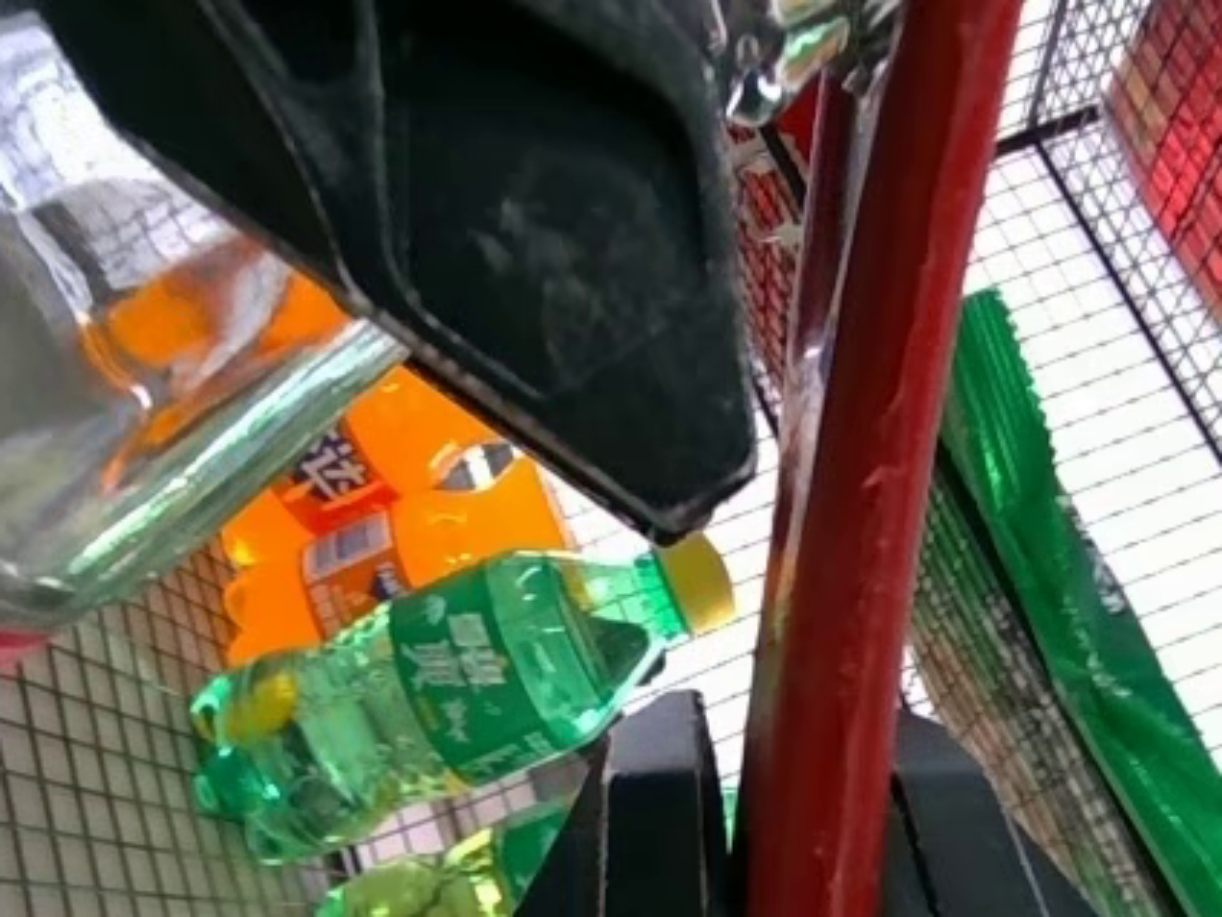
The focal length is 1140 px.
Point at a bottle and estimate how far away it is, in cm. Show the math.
Pixel: (488, 673)
Edge pixels: (196, 791), (725, 576)
Span in pixels = √((725 − 196)² + (791 − 576)²) = 571 px
True span ≈ 16.1 cm
Depth = focal length × true span / span in pixels = 1140 × 16.1 / 571 = 32.1 cm
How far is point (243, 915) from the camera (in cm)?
31.2
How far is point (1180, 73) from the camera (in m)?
0.354
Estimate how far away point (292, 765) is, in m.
0.315
